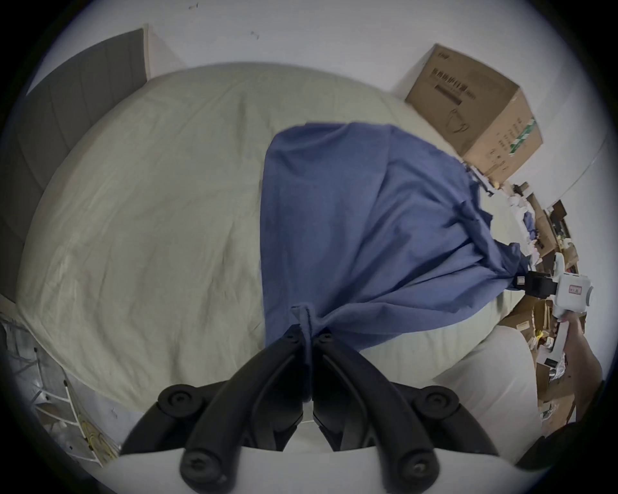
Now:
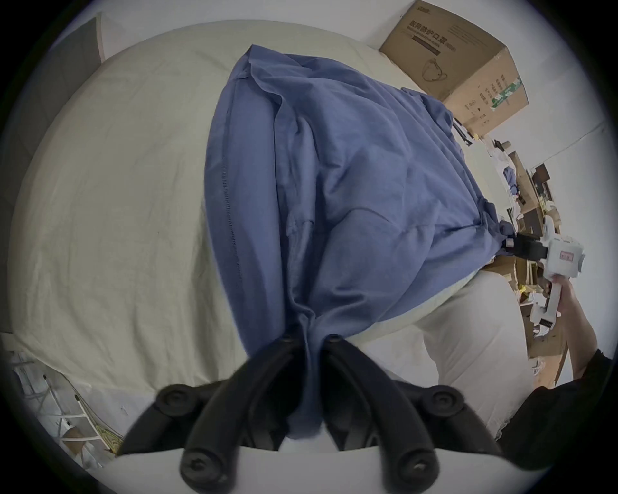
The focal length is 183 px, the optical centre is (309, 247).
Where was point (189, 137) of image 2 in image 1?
[233, 187]
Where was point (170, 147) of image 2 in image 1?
[215, 194]
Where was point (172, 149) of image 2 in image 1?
[217, 197]
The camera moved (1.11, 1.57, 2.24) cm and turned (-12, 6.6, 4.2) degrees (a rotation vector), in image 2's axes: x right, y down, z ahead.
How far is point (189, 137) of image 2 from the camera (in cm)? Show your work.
Same point in image 1: (233, 187)
Lens distortion: too large to triangulate
Depth by eye ≈ 14.0 cm
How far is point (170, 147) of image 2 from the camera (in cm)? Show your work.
Same point in image 1: (215, 194)
Lens distortion: too large to triangulate
Depth by eye ≈ 13.1 cm
